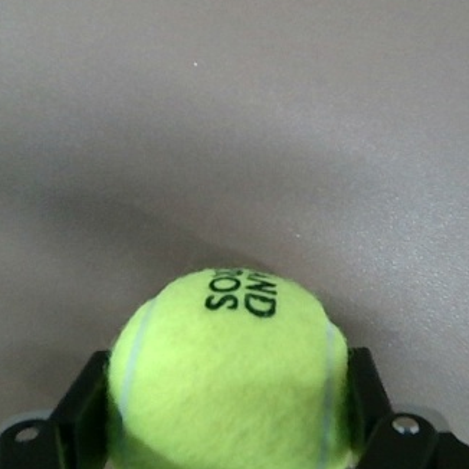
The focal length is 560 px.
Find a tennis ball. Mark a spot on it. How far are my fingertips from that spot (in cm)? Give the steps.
Where the fingertips would meet: at (232, 390), depth: about 16.4 cm
Tennis ball: at (229, 438), depth: about 12.2 cm
Ahead = object depth - fingertip depth = 12.2 - 16.4 = -4.2 cm
Right of the fingertips: about 0.2 cm
Down from the fingertips: about -0.5 cm
Total distance = sqrt(ahead^2 + right^2 + down^2) = sqrt((-4.2)^2 + 0.2^2 + (-0.5)^2) = 4.2 cm
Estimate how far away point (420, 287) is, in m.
0.180
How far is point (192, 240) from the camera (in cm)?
18.2
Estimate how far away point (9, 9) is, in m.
0.187
